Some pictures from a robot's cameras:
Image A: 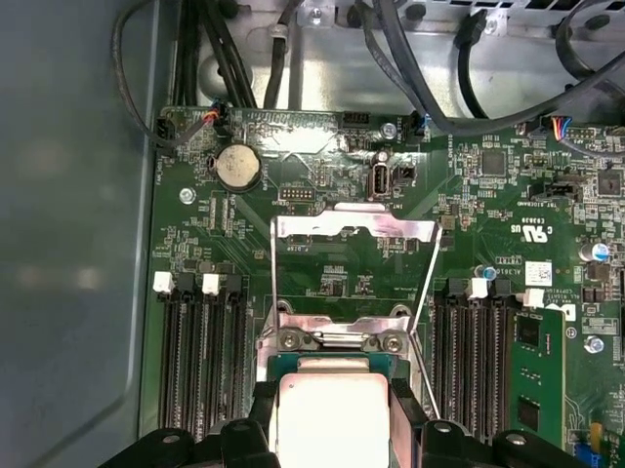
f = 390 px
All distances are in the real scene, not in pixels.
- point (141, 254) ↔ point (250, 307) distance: 5.5 cm
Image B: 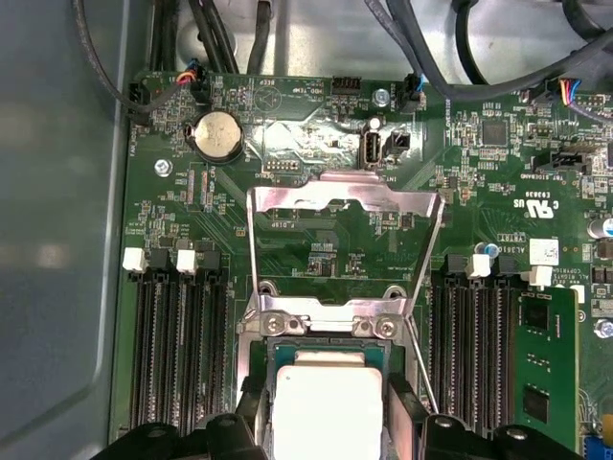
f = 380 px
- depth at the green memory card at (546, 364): 14.1 cm
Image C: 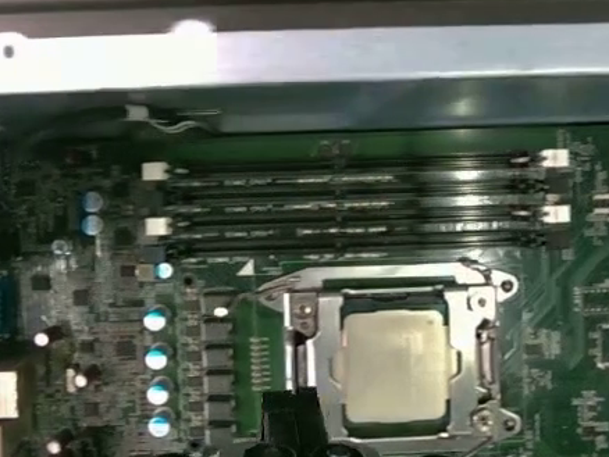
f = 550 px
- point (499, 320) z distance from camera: 22.8 cm
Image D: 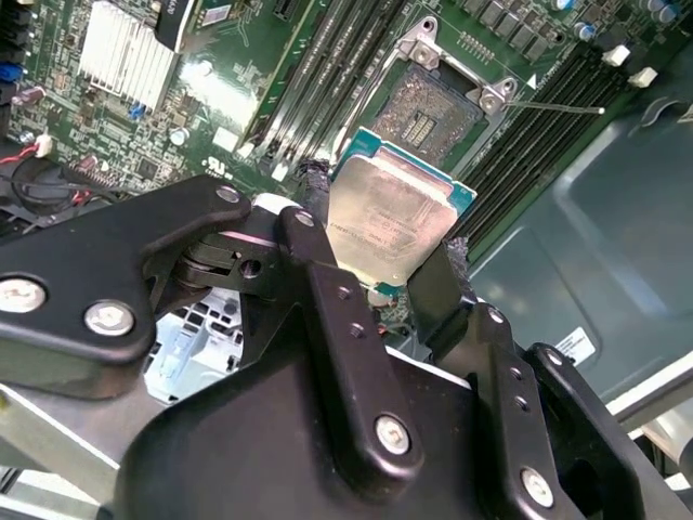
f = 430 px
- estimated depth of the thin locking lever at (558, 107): 23.8 cm
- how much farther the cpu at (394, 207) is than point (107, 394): 8.0 cm
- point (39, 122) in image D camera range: 26.3 cm
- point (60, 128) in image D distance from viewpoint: 26.4 cm
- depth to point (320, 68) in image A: 20.4 cm
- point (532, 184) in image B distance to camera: 16.9 cm
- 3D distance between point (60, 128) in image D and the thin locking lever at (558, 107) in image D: 29.7 cm
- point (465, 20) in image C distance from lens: 6.9 cm
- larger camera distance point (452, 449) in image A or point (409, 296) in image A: Point (409, 296) in image A
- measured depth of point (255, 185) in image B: 16.5 cm
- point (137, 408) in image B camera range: 15.5 cm
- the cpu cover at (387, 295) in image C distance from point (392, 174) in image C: 4.7 cm
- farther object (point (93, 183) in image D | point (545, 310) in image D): Point (93, 183) in image D
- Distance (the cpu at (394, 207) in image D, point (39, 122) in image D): 24.8 cm
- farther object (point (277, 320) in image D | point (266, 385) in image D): Point (277, 320) in image D
